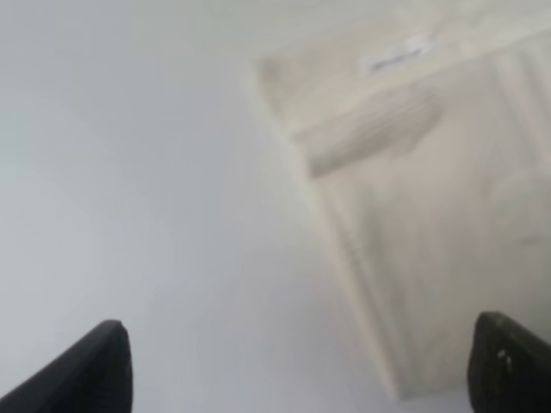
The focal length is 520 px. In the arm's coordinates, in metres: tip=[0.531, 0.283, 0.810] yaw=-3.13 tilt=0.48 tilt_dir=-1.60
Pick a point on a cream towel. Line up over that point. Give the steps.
Cream towel: at (430, 215)
Where the gripper would land: (284, 301)
Error right in the picture: about 0.057 m
Error up in the picture: about 0.033 m
Picture right, in the arm's axes = (cos(yaw), sin(yaw)) = (cos(-3.13), sin(-3.13)) = (-1.000, -0.012)
Picture up, in the arm's axes = (-sin(yaw), cos(yaw)) = (0.012, -1.000)
Move = error right * picture right + error up * picture up = 0.057 * (-1.000, -0.012) + 0.033 * (0.012, -1.000) = (-0.057, -0.034) m
New position = tip + move = (0.531, 0.283) + (-0.057, -0.034) = (0.474, 0.249) m
Length of the move = sqrt((-0.057)^2 + (-0.034)^2) = 0.066 m
Lined up to begin with (within 0.02 m)? 0.066 >= 0.02, so no
